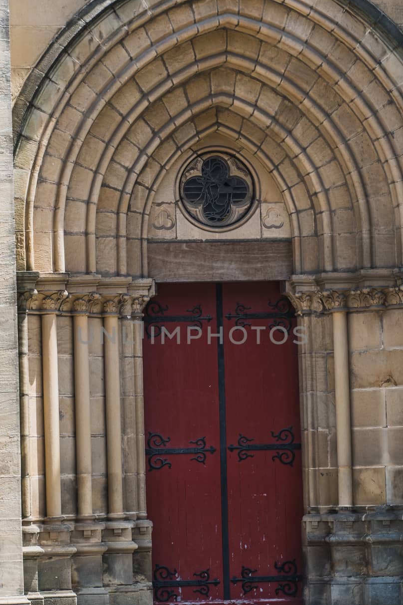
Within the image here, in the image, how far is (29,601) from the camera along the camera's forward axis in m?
21.5

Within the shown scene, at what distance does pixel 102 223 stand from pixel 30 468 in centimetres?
227

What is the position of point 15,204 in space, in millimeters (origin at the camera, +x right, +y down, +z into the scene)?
(-1432, -752, 23176)

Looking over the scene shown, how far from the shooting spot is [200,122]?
25.0 metres

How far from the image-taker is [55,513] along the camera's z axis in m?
23.3

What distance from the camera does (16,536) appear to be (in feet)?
70.2

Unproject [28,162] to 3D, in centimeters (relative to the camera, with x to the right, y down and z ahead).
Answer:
(-134, -109, 2332)

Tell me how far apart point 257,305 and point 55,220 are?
2.53 meters

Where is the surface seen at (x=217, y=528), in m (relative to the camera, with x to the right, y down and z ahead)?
(0.14, 1.88, 25.01)

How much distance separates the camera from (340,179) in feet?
81.4

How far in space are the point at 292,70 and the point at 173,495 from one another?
364 centimetres

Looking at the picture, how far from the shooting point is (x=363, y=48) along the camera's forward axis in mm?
24073

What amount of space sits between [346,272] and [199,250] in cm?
130

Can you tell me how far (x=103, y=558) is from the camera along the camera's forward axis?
78.0 ft

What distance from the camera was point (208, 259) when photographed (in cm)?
2504

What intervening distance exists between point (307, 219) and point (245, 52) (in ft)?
4.97

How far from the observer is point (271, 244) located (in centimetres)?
2520

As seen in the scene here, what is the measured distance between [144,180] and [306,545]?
10.8 feet
